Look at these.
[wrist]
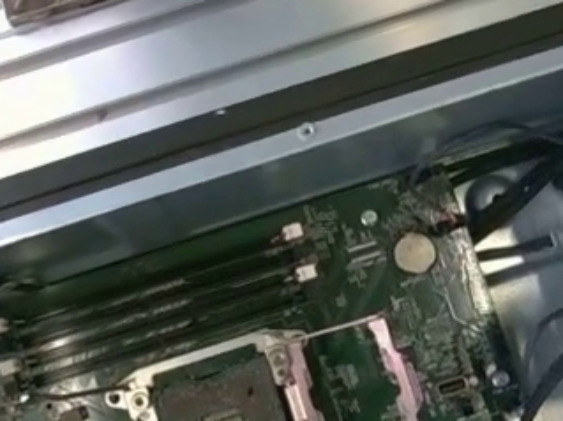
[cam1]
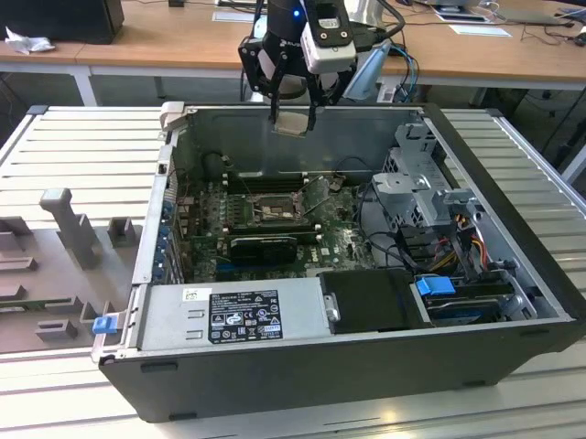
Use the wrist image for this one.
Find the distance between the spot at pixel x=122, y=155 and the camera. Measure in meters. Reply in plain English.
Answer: Estimated at 0.199 meters.
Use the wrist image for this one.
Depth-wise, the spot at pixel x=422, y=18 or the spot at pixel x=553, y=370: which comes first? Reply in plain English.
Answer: the spot at pixel x=553, y=370
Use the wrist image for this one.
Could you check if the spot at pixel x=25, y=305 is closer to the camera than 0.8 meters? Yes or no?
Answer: yes
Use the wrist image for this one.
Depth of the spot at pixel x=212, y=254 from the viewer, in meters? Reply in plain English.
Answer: Depth: 0.343 meters.
